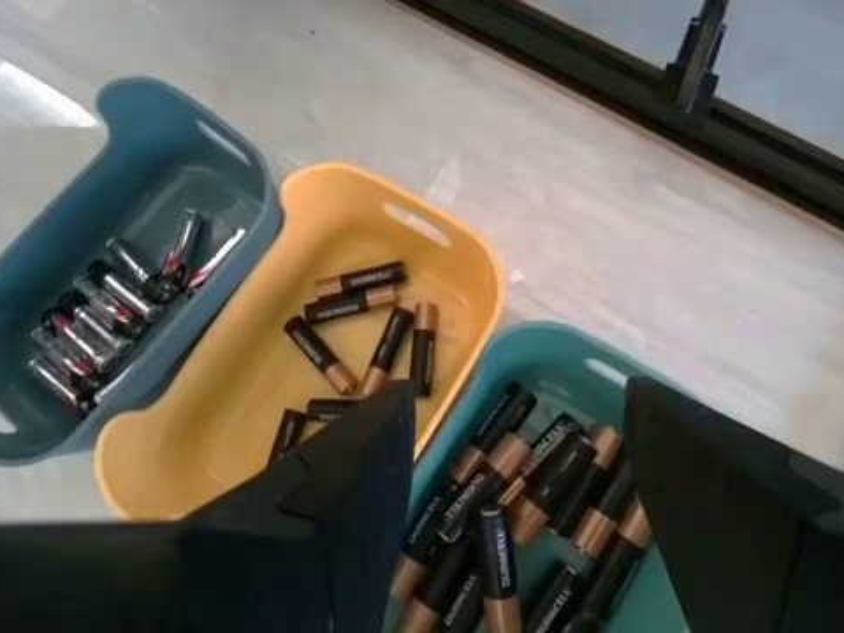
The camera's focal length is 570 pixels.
**Question:** To move the blue tray at (102, 306) away from the middle of the image, do I slide it left or right?
**Answer:** left

**Question:** For the blue tray at (102, 306) to come late in a sideways sweep across the picture, which side should the sweep start on, right or left?
**Answer:** right

